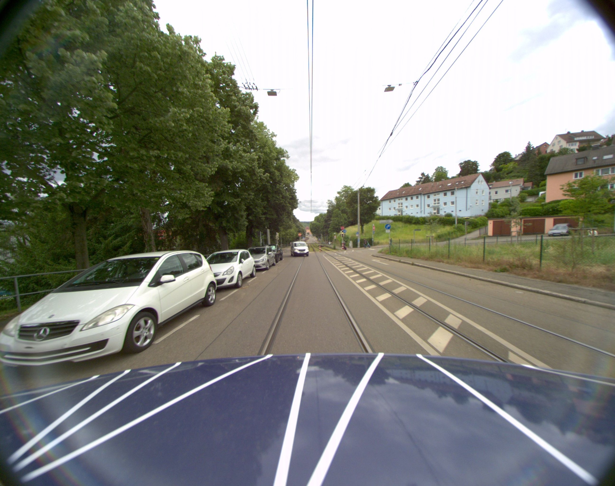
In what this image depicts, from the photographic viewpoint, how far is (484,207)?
58.6m

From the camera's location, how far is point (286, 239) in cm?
6039

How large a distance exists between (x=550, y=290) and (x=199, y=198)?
40.6ft

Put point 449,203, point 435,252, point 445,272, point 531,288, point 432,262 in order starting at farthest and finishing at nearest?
point 449,203
point 435,252
point 432,262
point 445,272
point 531,288

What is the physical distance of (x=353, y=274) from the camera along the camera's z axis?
10742 mm

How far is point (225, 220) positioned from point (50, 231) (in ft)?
44.7

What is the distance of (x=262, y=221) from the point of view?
22765mm

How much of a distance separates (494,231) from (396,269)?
1415 inches

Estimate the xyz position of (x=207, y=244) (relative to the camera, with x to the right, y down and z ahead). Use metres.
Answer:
(-11.02, -0.14, 23.59)

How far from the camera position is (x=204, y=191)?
858 centimetres

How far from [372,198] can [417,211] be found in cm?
2242

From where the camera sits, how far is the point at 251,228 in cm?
2735

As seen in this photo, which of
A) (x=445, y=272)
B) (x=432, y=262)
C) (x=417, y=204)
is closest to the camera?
(x=445, y=272)

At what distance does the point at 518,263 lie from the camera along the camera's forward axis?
9100mm

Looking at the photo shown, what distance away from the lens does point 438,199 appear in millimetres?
62853

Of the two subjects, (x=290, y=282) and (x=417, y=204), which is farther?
(x=417, y=204)

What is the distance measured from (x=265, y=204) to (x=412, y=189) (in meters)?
64.5

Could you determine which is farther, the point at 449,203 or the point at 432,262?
the point at 449,203

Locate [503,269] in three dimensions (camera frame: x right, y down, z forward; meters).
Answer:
(8.49, 1.04, 9.41)

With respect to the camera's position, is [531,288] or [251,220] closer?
[531,288]

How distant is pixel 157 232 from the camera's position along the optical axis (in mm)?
21083

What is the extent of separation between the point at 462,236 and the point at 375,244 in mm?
16205

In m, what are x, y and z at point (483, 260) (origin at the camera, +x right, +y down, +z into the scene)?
(9.04, 0.77, 11.13)
